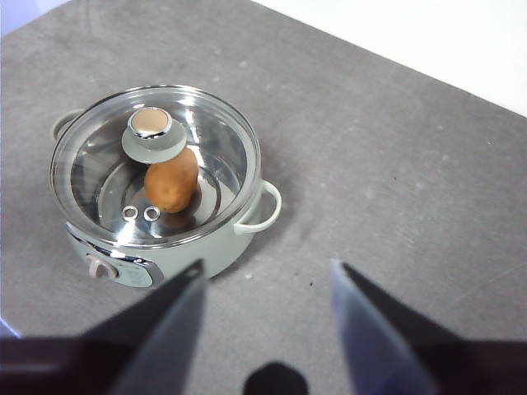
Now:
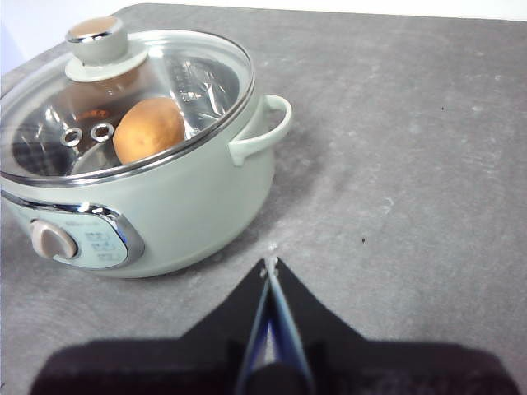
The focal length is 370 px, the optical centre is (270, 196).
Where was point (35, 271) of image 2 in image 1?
[69, 262]
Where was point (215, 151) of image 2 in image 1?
[225, 231]
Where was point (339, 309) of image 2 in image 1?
[285, 333]
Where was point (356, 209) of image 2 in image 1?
[312, 257]
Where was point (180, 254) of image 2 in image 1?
hidden
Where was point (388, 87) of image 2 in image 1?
[361, 145]
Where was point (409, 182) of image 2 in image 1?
[353, 242]
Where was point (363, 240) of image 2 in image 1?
[311, 284]
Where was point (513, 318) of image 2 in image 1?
hidden
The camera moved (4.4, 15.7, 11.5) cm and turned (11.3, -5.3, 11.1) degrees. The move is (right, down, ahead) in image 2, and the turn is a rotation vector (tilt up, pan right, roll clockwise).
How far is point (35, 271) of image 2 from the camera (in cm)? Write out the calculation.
Same point in image 1: (69, 262)
Lens distortion: small
Corrected for the turn = (69, 262) rotated by (-11.3, 5.3, -11.1) degrees = (123, 372)
Disparity in y = 372 − 271 = 101 px
Pixels from centre = 372 − 196 = 176 px
Depth = (focal length × move down − pixels from centre × move ahead) ÷ disparity = (370 × 15.7 − 176 × 11.5) ÷ 101 = (5809 − 2024) ÷ 101 = 3785 ÷ 101 = 37.5 cm
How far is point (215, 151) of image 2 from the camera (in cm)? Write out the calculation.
Same point in image 1: (225, 231)
Lens distortion: small
Corrected for the turn = (225, 231) rotated by (-11.3, 5.3, -11.1) degrees = (273, 311)
Disparity in y = 311 − 151 = 160 px
Pixels from centre = 311 − 196 = 115 px
Depth = (focal length × move down − pixels from centre × move ahead) ÷ disparity = (370 × 15.7 − 115 × 11.5) ÷ 160 = (5809 − 1322.5) ÷ 160 = 4486.5 ÷ 160 = 28.0 cm
